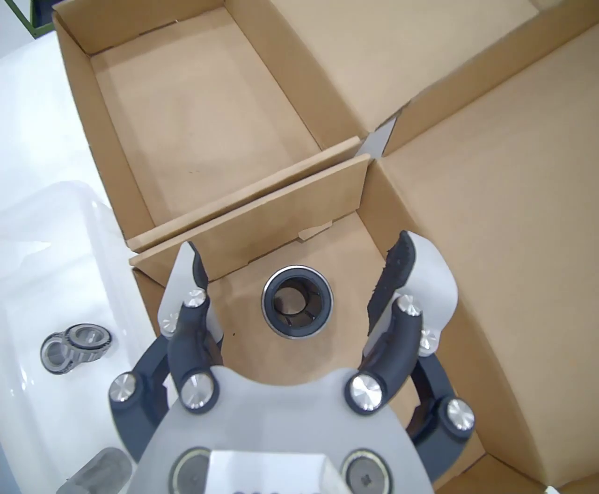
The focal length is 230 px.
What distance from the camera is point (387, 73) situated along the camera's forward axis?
187mm

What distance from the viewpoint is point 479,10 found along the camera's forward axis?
0.567ft

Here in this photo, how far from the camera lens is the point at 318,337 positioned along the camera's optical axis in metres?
0.210

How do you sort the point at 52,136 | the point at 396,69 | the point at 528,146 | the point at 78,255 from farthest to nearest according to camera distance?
the point at 52,136 → the point at 78,255 → the point at 396,69 → the point at 528,146

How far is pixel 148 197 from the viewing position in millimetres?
231

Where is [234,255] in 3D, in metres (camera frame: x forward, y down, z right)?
(0.198, 0.016, -0.052)

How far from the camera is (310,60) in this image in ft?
0.678

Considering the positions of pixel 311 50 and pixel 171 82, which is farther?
pixel 171 82

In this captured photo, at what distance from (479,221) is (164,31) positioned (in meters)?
0.424

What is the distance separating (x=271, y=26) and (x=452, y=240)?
0.281 meters

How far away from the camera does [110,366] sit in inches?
7.79

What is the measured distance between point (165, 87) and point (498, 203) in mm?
353

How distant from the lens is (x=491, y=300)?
0.486 feet

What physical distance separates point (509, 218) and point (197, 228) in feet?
0.708

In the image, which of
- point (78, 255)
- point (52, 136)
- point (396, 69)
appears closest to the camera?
point (396, 69)

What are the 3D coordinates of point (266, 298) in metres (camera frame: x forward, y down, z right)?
(0.152, 0.042, -0.018)

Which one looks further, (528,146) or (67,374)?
(67,374)

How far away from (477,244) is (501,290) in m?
0.035

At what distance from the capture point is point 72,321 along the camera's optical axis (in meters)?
0.204

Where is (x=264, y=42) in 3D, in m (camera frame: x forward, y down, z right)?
(0.255, -0.231, -0.034)

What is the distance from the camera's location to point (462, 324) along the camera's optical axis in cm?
16.4

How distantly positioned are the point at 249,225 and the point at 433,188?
14.2 cm

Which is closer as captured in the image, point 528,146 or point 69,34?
point 528,146
